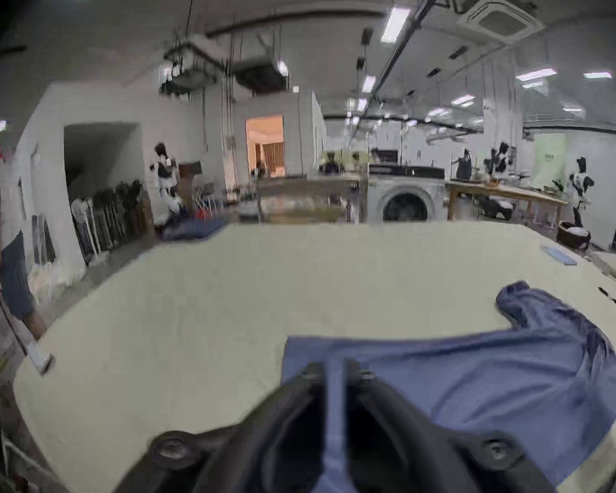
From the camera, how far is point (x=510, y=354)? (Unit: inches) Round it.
10 in

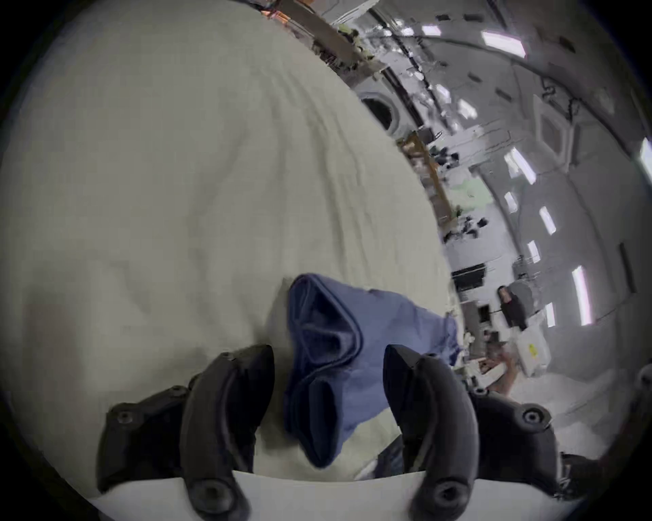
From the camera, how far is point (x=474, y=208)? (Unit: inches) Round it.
160 in

